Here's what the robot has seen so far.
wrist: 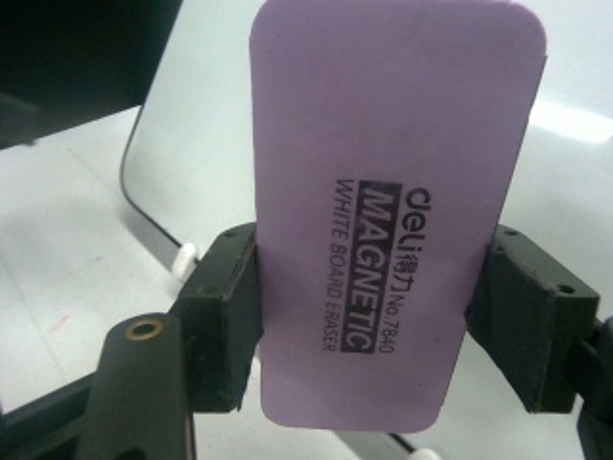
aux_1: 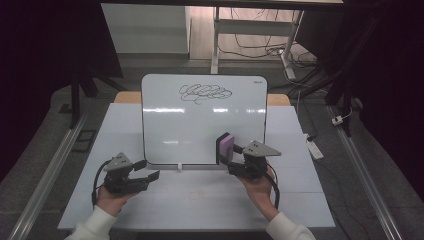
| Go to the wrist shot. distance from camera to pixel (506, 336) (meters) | 0.080 |
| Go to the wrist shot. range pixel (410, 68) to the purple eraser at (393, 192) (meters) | 0.022 |
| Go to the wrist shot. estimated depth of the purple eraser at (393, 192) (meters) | 0.077 |
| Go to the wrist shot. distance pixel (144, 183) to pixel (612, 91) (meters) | 0.267 |
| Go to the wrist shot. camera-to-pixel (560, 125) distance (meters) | 0.137 |
